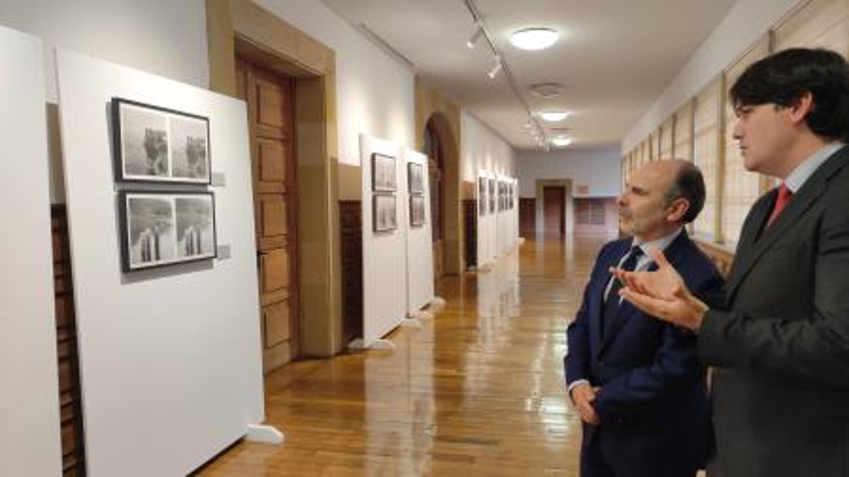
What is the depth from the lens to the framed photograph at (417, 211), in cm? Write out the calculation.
Opposite edges: (416, 195), (417, 226)
Actual span parallel to the image plane ≈ 39.1 cm
Apparent span = √((417 − 416)² + (226 − 195)²) = 31 px
Focal length ≈ 590 px
Depth = focal length × actual span ÷ apparent span = 590 × 39.1 ÷ 31 = 744.2 cm
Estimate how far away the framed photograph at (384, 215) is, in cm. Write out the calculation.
Opposite edges: (384, 194), (385, 232)
Actual span parallel to the image plane ≈ 39.7 cm
Apparent span = √((385 − 384)² + (232 − 194)²) = 38 px
Depth = focal length × actual span ÷ apparent span = 590 × 39.7 ÷ 38 = 616.4 cm
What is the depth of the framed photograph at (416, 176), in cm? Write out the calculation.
Opposite edges: (415, 162), (415, 193)
Actual span parallel to the image plane ≈ 38.8 cm
Apparent span = 193 − 162 = 31 px
Depth = focal length × actual span ÷ apparent span = 590 × 38.8 ÷ 31 = 738.5 cm
